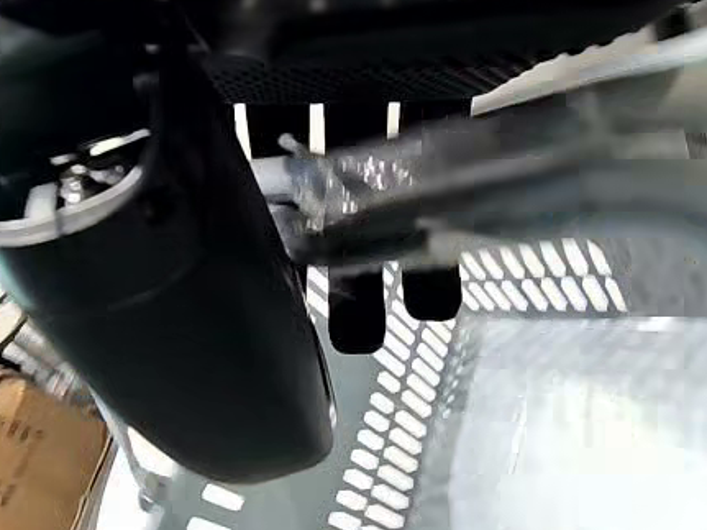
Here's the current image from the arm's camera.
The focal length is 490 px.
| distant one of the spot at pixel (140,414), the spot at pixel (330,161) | spot at pixel (330,161) |
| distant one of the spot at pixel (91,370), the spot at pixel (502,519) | spot at pixel (502,519) |
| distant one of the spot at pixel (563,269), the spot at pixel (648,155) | spot at pixel (563,269) |
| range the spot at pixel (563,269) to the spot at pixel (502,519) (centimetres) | 15 |
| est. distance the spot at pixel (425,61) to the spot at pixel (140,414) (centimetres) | 6 |
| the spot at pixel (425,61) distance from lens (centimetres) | 7 |
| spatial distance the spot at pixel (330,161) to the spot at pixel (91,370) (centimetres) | 6 |
